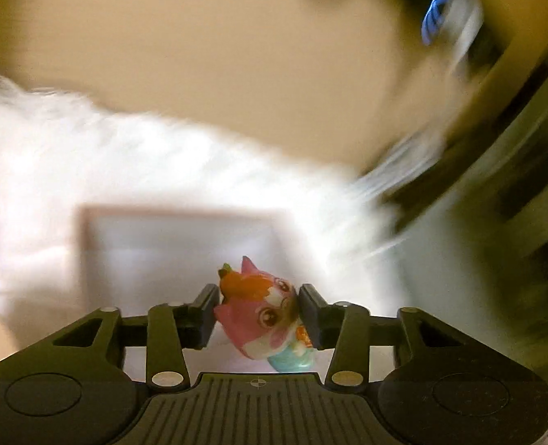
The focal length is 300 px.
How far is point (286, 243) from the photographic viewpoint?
30.4 cm

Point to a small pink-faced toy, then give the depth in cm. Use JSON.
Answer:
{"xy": [268, 315], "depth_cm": 12.0}

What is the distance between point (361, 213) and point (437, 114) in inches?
7.05

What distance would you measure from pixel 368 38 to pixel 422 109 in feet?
0.454

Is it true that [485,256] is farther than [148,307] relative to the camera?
Yes

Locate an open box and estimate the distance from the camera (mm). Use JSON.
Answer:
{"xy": [179, 233], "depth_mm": 257}

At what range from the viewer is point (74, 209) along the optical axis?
0.209 metres

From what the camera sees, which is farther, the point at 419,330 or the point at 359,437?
the point at 419,330

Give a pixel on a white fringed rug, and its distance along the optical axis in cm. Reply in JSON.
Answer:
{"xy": [93, 152], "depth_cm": 21.1}

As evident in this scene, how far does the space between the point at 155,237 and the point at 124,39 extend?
0.562 ft

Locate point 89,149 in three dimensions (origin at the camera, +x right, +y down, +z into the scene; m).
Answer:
(-0.148, -0.059, 0.209)

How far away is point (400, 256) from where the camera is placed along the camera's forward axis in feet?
1.309

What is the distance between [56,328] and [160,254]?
0.121 meters

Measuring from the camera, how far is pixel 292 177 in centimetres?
36.8

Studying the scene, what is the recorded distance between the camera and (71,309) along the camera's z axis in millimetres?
202

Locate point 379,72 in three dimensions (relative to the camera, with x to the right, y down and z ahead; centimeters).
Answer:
(11.4, -15.8, 28.2)

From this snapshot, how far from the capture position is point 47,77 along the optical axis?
0.185m

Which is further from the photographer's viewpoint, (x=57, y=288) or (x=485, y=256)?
(x=485, y=256)

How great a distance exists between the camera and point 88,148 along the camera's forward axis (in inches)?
8.18

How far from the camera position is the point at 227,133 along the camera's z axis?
0.302 metres
